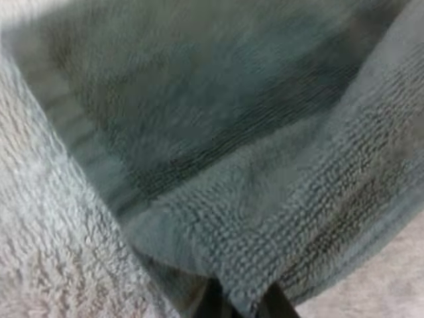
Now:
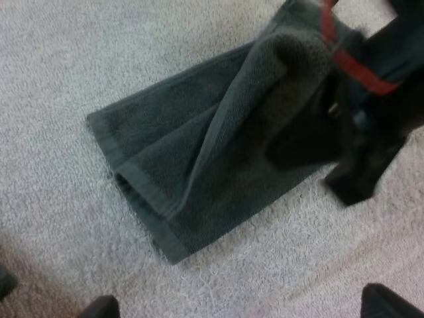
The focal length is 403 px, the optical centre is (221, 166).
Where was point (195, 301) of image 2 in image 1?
out of view
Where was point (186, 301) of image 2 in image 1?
out of view
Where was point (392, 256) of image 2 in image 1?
out of view
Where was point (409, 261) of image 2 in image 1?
out of view
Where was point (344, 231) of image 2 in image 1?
out of view
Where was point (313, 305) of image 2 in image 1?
out of view
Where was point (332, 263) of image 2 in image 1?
out of view
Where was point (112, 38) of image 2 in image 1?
out of view
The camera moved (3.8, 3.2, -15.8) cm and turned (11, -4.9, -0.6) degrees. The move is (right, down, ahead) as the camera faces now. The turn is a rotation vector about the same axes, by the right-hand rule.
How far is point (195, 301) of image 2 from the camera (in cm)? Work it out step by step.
In image 1: out of view, so can't triangulate
Depth ≈ 29.7 cm
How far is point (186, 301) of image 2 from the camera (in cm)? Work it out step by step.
In image 1: out of view, so can't triangulate
Depth ≈ 29.5 cm
